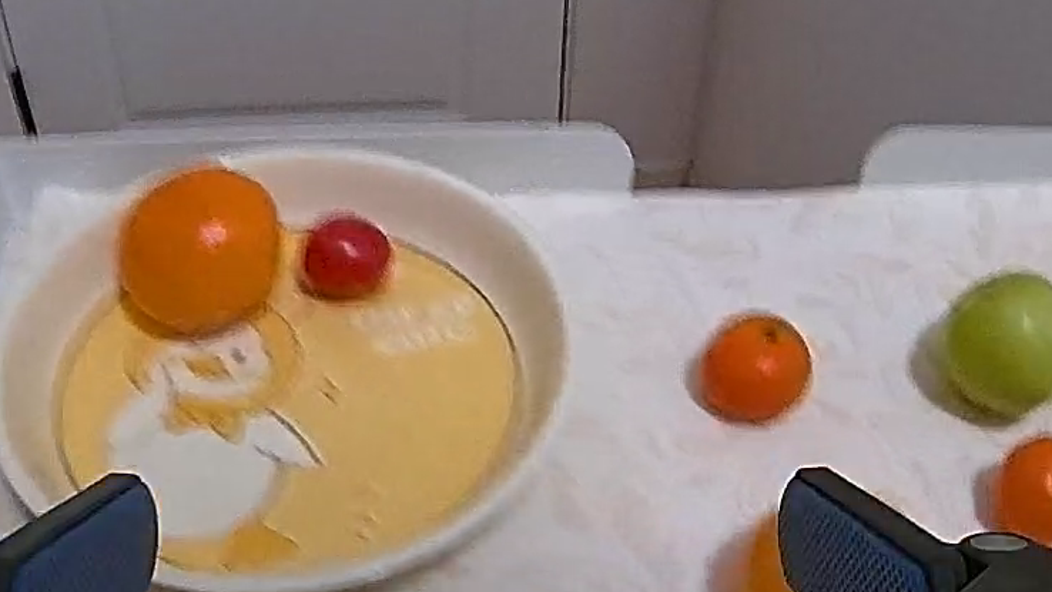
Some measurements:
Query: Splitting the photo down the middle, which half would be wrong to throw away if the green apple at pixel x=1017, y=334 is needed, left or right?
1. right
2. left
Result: 1
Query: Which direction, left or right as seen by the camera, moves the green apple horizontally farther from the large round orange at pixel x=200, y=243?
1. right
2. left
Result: 1
